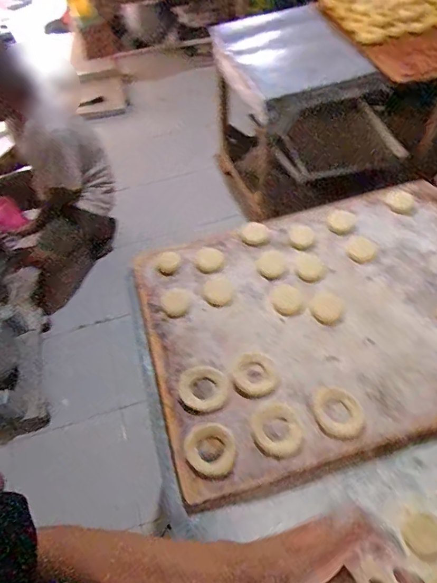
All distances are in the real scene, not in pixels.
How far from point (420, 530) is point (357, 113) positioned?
1661mm

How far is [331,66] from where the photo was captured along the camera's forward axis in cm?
164.2

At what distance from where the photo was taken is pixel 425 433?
558 mm

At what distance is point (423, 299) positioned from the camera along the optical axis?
0.67m

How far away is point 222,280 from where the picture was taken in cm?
71.5

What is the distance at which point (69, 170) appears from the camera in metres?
1.77

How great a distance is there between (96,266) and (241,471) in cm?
165.5

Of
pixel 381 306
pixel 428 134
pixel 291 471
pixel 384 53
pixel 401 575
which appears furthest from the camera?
pixel 428 134

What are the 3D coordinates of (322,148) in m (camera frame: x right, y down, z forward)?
(0.466, -0.641, 1.844)

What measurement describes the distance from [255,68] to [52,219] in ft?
3.58

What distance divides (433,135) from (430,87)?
0.635 feet

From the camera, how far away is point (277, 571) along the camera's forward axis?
1.142 feet

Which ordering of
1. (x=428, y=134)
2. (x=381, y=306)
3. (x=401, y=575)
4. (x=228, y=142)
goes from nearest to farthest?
(x=401, y=575)
(x=381, y=306)
(x=428, y=134)
(x=228, y=142)

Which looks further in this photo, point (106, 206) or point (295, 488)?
point (106, 206)

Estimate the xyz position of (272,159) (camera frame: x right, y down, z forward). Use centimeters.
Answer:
(24.4, -60.1, 188.1)

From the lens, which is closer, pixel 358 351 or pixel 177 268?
pixel 358 351

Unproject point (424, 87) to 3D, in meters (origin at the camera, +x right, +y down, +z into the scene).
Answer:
(0.826, -0.815, 1.651)

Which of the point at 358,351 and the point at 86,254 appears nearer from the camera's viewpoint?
the point at 358,351

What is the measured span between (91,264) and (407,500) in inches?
70.23

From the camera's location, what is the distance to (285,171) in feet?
6.35

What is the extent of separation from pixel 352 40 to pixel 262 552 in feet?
5.73

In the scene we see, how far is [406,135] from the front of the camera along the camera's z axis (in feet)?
5.78

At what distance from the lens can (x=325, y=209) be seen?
772 millimetres
